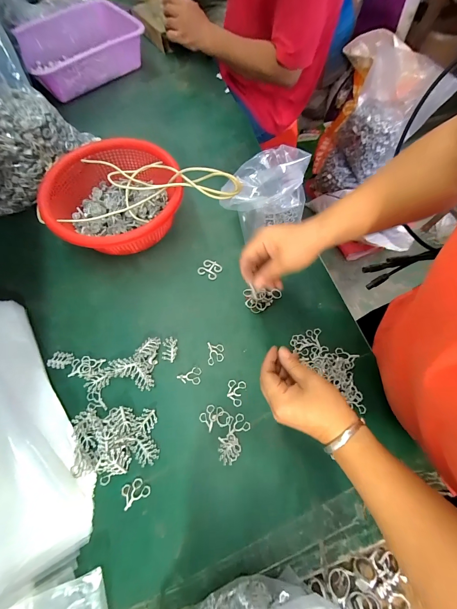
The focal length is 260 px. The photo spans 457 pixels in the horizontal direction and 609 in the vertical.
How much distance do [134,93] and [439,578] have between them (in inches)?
36.93

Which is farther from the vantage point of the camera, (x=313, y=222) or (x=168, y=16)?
(x=168, y=16)

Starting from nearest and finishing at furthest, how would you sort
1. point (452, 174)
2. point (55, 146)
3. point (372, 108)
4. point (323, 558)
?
1. point (452, 174)
2. point (323, 558)
3. point (55, 146)
4. point (372, 108)

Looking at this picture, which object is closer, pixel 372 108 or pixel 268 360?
pixel 268 360

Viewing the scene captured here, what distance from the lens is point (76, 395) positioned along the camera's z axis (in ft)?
1.224

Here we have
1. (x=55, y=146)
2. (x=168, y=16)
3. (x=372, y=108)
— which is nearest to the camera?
(x=55, y=146)

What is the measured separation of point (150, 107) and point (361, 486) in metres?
0.820

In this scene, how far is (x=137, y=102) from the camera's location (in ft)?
2.110

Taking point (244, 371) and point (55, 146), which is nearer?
point (244, 371)

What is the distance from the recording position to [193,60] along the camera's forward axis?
2.210 feet

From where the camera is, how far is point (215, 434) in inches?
14.08

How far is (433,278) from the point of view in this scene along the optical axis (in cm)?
23.6

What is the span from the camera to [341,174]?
1.215 metres

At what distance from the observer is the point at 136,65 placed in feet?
2.181

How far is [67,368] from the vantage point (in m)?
0.386

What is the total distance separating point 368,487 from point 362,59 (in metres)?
1.519

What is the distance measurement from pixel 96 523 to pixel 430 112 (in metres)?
1.518

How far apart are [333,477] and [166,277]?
0.389 m

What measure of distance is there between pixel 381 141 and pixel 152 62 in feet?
2.974

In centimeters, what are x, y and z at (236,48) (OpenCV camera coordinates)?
(2.1, -65.3, 65.9)

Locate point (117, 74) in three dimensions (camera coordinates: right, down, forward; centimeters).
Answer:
(-29.2, -60.4, 67.8)

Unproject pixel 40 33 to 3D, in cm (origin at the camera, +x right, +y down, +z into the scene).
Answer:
(-47.2, -68.1, 64.8)

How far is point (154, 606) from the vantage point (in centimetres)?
28.9
